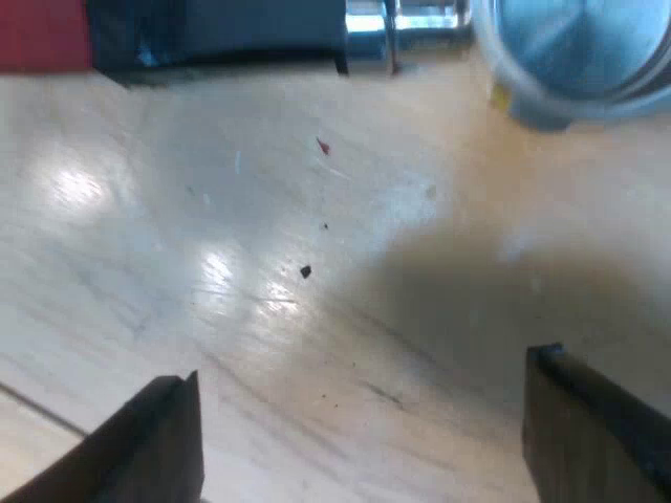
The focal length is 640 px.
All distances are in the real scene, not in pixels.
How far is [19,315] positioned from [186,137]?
0.09 m

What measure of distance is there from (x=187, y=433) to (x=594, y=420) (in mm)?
65

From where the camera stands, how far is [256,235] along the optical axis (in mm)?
204

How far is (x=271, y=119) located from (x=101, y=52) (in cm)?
5.0

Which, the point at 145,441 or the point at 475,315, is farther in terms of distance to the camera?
the point at 475,315

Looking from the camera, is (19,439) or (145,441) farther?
(19,439)

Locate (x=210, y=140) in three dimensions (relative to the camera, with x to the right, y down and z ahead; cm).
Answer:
(-4.2, -3.8, 20.2)

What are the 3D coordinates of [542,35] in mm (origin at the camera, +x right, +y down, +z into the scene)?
(46, -53, 150)

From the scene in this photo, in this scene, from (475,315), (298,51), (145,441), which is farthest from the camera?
(475,315)

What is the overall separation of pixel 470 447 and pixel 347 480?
4.1 cm

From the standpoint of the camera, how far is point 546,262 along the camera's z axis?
0.622ft

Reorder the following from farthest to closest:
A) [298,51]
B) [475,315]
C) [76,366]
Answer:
1. [76,366]
2. [475,315]
3. [298,51]

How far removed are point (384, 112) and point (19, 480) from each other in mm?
181

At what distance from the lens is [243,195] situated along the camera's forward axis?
0.20 m

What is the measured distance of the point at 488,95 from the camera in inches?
7.30

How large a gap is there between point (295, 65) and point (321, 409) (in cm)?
10.7

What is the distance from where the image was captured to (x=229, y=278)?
0.21 metres

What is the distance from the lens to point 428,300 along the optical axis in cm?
19.7

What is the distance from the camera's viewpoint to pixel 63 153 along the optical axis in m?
0.21

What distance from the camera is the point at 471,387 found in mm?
199

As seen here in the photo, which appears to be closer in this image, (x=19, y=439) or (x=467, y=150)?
(x=467, y=150)

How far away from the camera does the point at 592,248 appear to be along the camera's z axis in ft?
0.61

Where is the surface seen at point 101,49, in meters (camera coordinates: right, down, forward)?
(-0.067, -0.059, 0.178)
